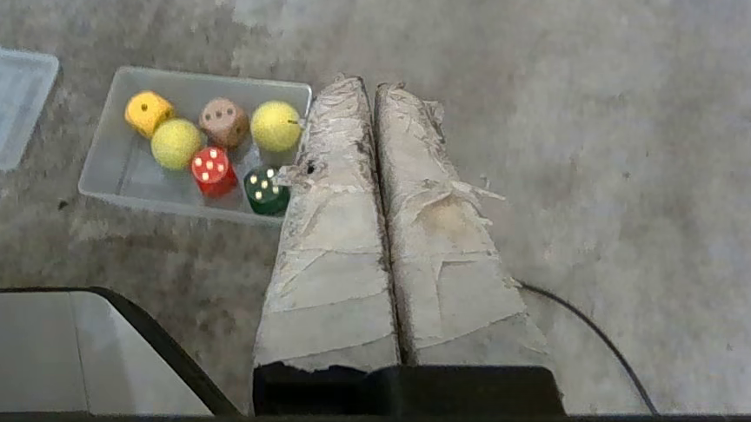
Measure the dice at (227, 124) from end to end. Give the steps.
Actual size: about 6.6 cm
Opposite edges: (201, 112), (246, 134)
Apparent size = sqrt((246 - 201)^2 + (134 - 112)^2) = 50 px
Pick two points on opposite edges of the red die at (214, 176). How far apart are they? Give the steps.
Actual size: about 6.5 cm
Opposite edges: (202, 148), (222, 195)
Apparent size = sqrt((222 - 202)^2 + (195 - 148)^2) = 51 px
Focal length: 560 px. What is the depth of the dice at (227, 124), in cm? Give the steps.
Depth = focal length * actual size / apparent size = 560 * 6.6 / 50 = 73.9 cm
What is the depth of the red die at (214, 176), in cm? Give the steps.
Depth = focal length * actual size / apparent size = 560 * 6.5 / 51 = 71.4 cm
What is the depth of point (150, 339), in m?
0.450
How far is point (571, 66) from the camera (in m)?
0.785
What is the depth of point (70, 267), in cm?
72.2
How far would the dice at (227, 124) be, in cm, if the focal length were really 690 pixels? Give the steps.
Depth = focal length * actual size / apparent size = 690 * 6.6 / 50 = 91.1 cm
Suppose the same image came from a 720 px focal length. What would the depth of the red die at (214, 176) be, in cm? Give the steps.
Depth = focal length * actual size / apparent size = 720 * 6.5 / 51 = 91.8 cm
